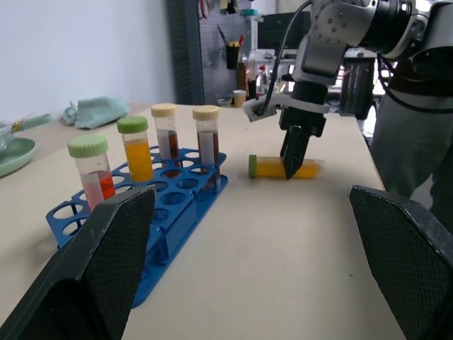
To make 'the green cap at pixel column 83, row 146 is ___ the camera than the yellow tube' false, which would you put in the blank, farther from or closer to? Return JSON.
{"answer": "farther from"}

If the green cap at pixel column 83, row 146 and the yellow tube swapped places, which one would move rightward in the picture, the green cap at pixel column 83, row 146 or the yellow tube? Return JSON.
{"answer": "the green cap"}

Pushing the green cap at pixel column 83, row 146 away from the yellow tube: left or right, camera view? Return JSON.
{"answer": "left"}

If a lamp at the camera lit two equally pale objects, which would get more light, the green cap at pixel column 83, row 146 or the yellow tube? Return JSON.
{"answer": "the green cap"}

